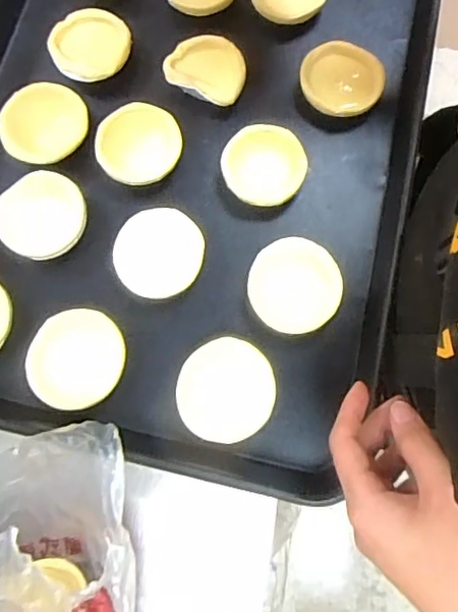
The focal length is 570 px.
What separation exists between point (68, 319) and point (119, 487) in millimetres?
138

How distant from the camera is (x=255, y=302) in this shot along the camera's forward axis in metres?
0.450

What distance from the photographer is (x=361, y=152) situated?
0.476 meters

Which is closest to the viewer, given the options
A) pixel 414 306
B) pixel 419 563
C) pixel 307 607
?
pixel 419 563

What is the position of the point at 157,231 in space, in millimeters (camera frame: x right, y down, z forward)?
(-58, -63, 464)

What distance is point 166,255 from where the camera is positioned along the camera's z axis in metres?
0.462

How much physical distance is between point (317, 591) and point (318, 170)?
1.116 metres

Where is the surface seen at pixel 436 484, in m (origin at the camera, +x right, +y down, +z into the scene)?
(0.099, 0.082, 0.284)

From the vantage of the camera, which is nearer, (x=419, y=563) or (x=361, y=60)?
(x=419, y=563)

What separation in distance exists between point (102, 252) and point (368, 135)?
0.827 feet

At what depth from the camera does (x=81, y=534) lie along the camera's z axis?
1.460 ft

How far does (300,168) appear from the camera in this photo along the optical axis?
1.507 feet

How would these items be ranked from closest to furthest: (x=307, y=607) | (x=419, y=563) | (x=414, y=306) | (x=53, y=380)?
(x=419, y=563), (x=414, y=306), (x=53, y=380), (x=307, y=607)

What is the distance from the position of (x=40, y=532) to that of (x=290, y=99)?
1.301 feet

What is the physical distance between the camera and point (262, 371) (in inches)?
17.42

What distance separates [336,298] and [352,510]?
17.7cm

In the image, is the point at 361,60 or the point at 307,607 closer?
the point at 361,60

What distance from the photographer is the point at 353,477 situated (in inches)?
12.19

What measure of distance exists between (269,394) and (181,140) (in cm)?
21.8

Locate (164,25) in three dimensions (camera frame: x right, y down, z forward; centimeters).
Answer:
(-6.1, -26.3, 50.0)

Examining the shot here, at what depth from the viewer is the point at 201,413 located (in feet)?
1.430

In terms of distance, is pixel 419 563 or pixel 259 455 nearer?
pixel 419 563

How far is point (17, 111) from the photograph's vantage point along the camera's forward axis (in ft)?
1.574
